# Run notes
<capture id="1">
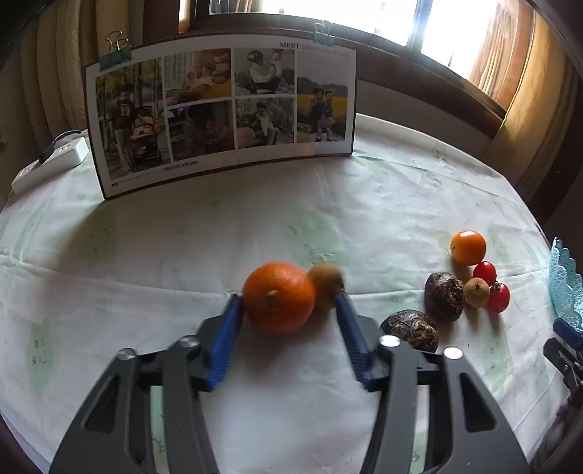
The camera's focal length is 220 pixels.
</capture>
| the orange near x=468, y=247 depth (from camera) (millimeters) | 158 |
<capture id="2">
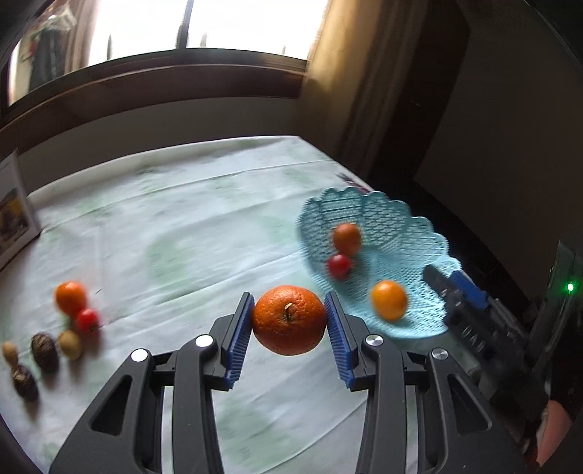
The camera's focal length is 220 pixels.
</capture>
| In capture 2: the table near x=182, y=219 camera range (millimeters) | 263 |
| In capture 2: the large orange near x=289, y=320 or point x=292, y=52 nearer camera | large orange near x=289, y=320 |
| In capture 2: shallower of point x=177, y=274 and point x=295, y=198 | point x=177, y=274 |
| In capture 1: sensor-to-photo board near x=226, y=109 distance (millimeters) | 178 |
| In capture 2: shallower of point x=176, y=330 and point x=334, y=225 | point x=176, y=330 |
